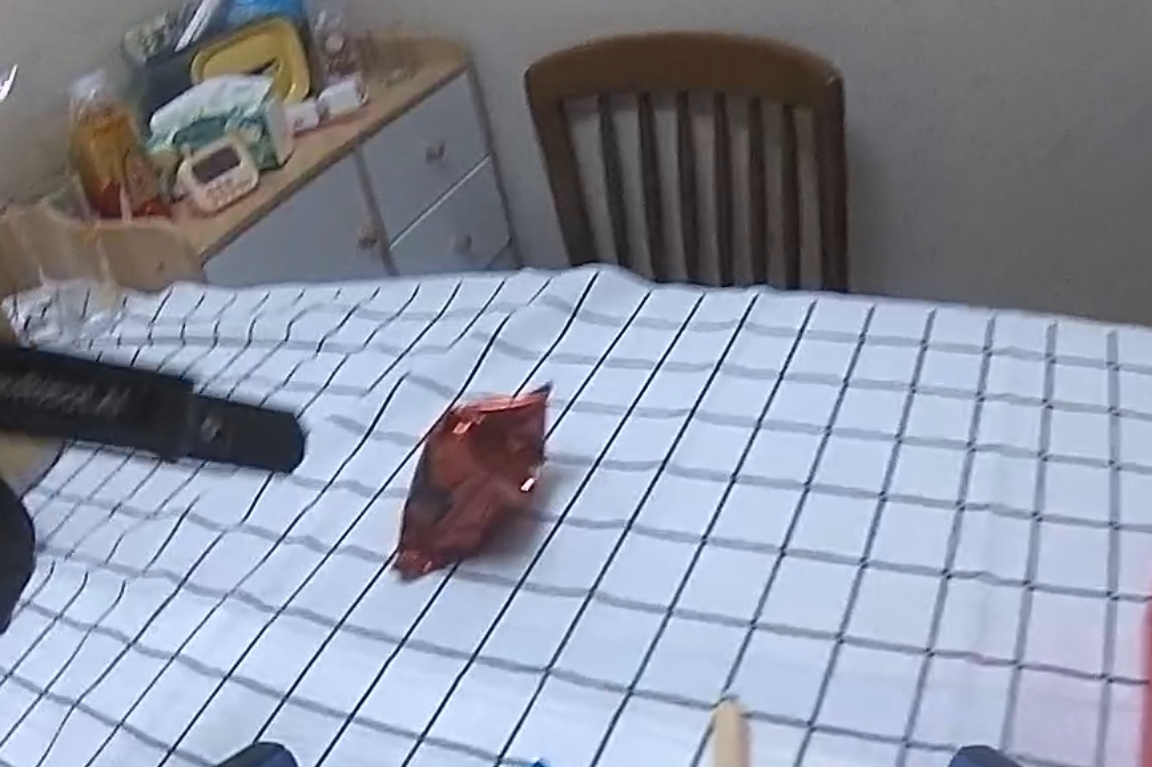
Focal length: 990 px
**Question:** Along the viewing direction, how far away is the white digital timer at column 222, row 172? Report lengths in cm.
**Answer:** 91.0

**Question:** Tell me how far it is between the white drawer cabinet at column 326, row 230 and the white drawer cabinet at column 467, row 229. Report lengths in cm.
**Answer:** 30.5

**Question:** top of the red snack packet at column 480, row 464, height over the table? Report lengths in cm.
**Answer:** 5.2

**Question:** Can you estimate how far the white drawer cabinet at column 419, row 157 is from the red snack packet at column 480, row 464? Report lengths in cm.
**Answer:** 83.4

